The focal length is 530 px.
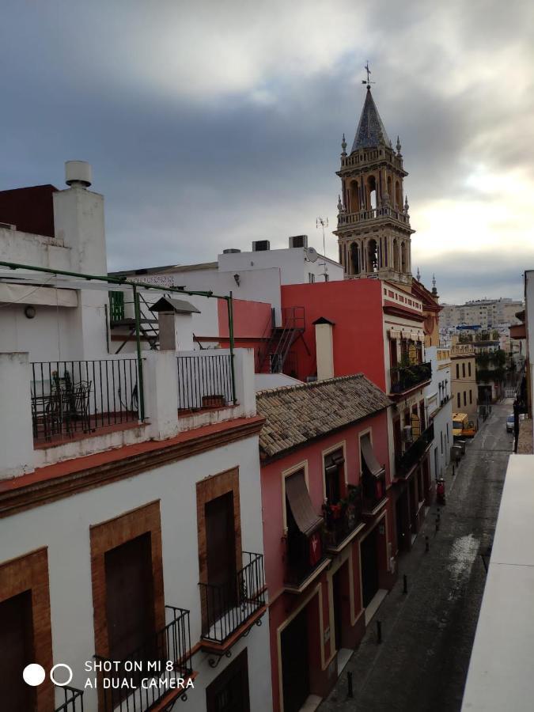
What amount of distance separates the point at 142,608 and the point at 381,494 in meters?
10.7

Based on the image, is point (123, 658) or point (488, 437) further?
point (488, 437)

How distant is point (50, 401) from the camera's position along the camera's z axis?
6.87 metres

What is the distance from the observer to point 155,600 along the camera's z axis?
7.30 m

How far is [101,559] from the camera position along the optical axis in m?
6.46

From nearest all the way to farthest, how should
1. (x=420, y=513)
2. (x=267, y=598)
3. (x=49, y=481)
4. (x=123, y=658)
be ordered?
1. (x=49, y=481)
2. (x=123, y=658)
3. (x=267, y=598)
4. (x=420, y=513)

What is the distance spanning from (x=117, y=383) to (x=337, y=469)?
23.0ft

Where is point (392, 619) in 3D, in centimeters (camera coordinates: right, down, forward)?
(381, 796, 1603)

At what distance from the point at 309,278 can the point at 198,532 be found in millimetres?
23562

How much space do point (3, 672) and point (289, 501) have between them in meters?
7.03

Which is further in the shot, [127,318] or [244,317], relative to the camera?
[244,317]

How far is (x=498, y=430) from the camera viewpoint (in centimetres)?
4709

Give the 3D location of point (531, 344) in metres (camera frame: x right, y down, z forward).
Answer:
(7.19, -0.31, 14.41)

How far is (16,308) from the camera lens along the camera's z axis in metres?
10.6

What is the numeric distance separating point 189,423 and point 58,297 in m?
4.97

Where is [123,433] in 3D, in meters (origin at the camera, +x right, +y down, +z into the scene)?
(-1.90, 1.03, 6.99)

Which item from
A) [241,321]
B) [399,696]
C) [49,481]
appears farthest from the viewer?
[241,321]

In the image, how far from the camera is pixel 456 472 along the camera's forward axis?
3347 centimetres

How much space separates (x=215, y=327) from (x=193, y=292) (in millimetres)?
9971

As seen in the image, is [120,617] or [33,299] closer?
[120,617]

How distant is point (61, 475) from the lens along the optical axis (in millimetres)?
5816

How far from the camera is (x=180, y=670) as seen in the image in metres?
7.38

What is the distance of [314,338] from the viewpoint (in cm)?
2111
